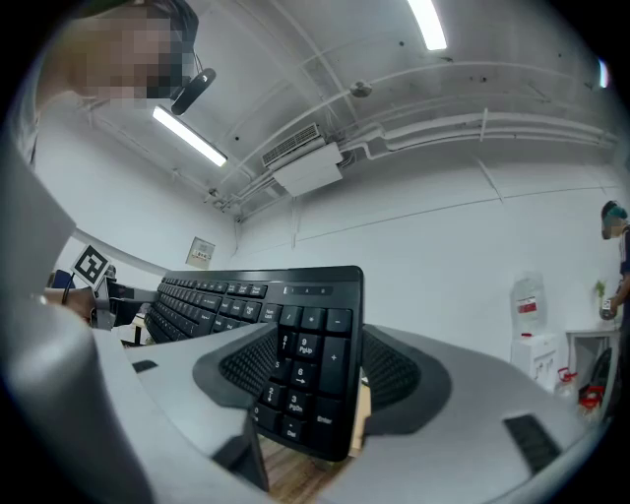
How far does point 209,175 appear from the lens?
1945 mm

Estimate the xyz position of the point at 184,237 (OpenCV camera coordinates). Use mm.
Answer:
(-2058, -199, 1875)

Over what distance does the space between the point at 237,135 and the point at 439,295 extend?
261.0 centimetres

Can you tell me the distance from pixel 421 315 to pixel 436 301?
4.60 inches

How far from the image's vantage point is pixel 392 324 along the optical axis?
0.78 meters

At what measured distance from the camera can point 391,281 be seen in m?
0.81

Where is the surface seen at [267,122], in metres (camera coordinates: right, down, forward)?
(-0.568, -1.485, 1.364)

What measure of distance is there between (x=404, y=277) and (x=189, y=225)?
2868 mm

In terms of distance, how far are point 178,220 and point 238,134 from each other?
1.60 metres

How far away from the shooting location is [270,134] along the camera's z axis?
1412 millimetres

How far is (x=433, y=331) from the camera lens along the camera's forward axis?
26.44 inches

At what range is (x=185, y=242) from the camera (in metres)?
1.88

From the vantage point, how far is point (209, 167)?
1.83 metres

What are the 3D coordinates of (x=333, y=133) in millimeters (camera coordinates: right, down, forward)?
(202, -1395, 1496)

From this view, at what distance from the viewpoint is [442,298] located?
679mm

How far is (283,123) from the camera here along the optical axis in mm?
1307
